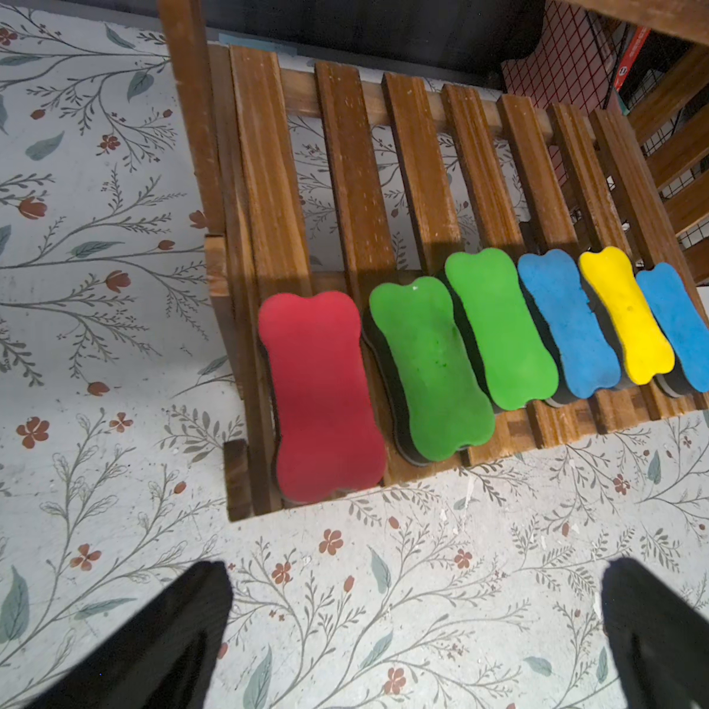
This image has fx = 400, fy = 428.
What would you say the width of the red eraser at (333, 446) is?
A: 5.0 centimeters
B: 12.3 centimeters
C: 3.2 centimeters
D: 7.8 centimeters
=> C: 3.2 centimeters
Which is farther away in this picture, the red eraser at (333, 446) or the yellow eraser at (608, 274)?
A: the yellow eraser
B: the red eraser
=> A: the yellow eraser
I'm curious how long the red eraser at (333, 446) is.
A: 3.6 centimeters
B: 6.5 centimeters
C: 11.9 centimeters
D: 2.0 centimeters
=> B: 6.5 centimeters
